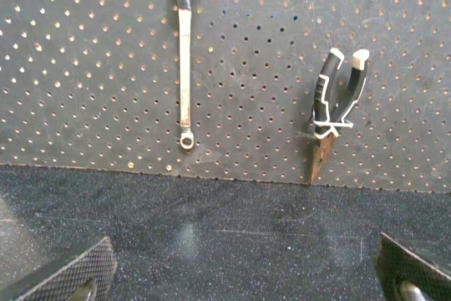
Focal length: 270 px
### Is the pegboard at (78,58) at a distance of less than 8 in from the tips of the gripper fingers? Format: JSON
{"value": false}

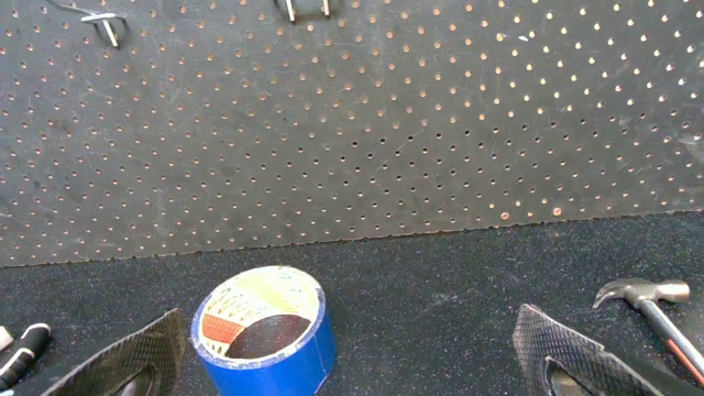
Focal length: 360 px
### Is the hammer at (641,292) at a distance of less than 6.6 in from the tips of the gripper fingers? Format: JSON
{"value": false}

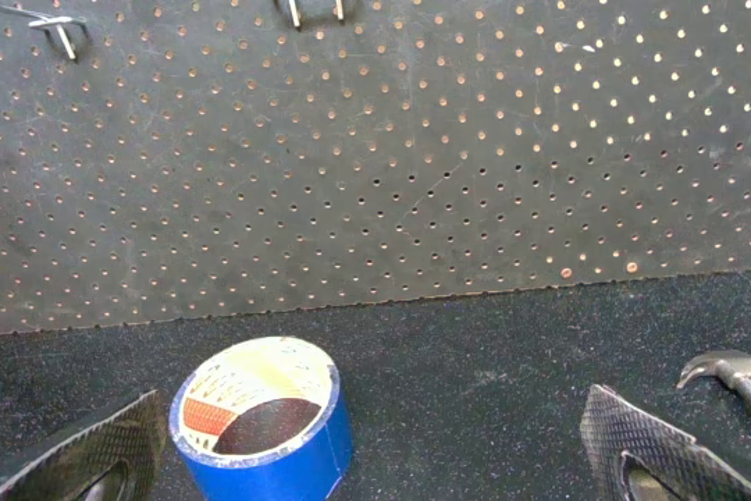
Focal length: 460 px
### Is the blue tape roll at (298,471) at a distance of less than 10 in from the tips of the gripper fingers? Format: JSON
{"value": true}

